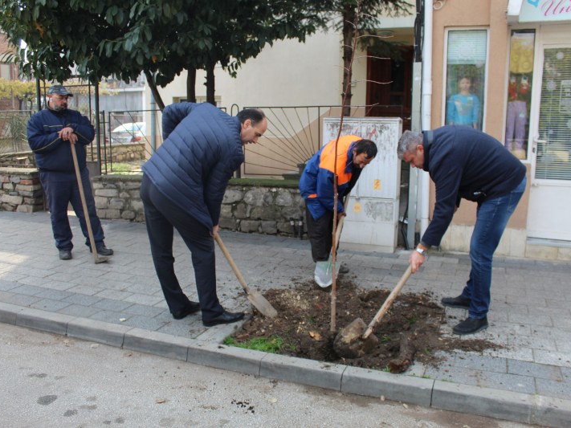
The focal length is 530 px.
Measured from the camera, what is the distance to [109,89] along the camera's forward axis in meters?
22.3

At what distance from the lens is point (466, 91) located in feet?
20.6

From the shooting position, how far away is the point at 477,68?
20.4 ft

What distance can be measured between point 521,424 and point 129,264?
4342 mm

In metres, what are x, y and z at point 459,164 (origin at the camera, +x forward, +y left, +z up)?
(3.84, -1.26, 0.36)

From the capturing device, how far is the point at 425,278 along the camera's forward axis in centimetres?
550

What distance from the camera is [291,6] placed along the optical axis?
6.51 meters

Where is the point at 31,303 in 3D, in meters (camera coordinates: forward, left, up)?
(4.86, 2.32, -0.82)

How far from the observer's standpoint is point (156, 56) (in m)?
5.67

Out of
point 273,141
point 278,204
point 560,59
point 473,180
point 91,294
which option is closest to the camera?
point 473,180

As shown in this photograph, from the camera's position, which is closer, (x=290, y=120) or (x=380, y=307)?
(x=380, y=307)

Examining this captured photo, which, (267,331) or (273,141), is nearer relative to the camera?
(267,331)

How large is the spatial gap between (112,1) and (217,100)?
6612 mm

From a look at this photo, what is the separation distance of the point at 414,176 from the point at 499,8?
82.3 inches

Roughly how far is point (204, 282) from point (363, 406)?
1565 mm

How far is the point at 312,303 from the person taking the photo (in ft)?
15.4

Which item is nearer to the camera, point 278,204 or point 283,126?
point 278,204

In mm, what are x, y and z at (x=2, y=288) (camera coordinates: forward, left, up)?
(5249, 2790, -737)

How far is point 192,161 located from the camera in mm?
3858

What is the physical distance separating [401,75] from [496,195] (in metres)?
7.63

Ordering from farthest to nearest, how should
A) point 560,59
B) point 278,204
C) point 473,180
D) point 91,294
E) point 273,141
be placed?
point 273,141 → point 278,204 → point 560,59 → point 91,294 → point 473,180

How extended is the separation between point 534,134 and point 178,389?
4907 mm

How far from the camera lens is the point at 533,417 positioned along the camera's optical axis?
3.16 metres
